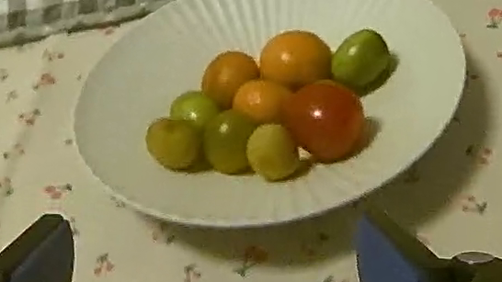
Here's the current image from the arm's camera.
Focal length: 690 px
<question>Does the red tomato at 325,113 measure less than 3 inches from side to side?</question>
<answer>yes</answer>
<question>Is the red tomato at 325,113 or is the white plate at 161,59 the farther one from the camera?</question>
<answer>the white plate</answer>
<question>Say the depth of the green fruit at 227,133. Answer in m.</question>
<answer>0.339 metres</answer>
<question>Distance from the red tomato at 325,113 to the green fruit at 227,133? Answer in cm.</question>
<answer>5.0 centimetres</answer>
